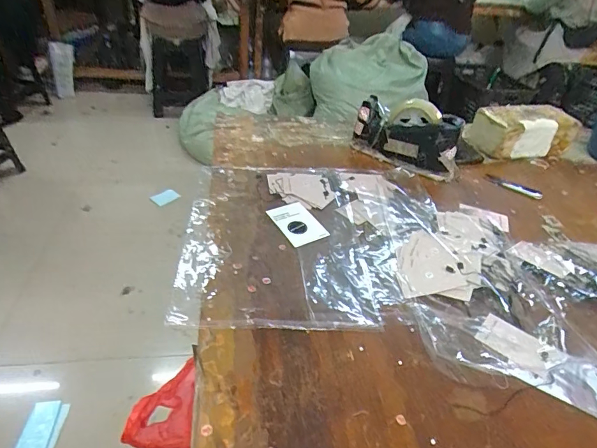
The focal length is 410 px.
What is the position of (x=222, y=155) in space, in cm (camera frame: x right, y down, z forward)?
(-14.3, -12.8, 76.9)

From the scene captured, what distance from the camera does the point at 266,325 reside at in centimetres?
46.9

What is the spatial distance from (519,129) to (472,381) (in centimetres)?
57.1

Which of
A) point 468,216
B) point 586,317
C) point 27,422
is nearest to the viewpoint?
point 586,317

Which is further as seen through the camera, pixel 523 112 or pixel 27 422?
pixel 27 422

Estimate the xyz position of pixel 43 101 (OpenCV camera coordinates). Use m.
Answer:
(-1.417, -0.681, 2.275)

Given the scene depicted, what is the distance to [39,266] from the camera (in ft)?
5.164

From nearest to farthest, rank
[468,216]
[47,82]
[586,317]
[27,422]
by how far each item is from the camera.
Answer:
[586,317], [468,216], [27,422], [47,82]

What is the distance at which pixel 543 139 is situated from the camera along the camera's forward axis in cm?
83.8

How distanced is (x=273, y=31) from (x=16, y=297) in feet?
6.274

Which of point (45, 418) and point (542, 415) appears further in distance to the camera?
point (45, 418)

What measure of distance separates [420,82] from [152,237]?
4.755 feet

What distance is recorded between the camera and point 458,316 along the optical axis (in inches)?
19.85

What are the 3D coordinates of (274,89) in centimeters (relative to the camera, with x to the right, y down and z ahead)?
(-12.7, -71.4, 218.3)

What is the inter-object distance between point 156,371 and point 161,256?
496mm

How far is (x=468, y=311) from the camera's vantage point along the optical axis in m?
0.508

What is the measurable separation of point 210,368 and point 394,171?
0.501 meters

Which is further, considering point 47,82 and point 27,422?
point 47,82

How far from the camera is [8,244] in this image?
1621 millimetres

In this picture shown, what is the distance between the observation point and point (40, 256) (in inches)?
62.97

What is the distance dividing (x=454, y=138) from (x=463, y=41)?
5.827ft

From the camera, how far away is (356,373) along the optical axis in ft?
1.418

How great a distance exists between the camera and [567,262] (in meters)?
0.571
